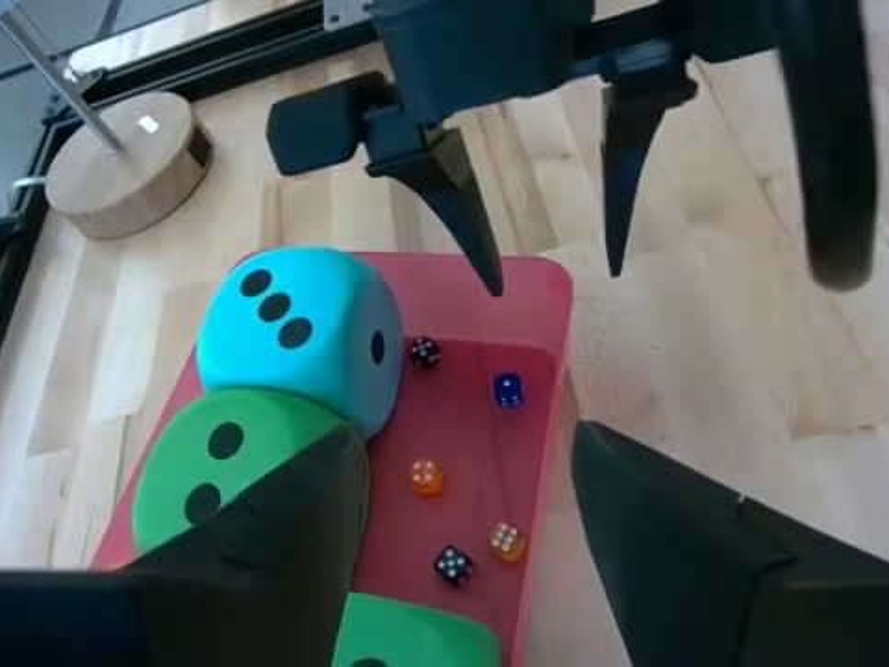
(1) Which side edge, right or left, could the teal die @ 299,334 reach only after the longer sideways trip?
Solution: Right
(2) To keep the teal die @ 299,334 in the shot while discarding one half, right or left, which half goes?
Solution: Right
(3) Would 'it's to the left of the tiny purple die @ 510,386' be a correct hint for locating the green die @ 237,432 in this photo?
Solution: Yes
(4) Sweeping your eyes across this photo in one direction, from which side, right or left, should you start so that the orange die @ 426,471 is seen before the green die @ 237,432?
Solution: Right
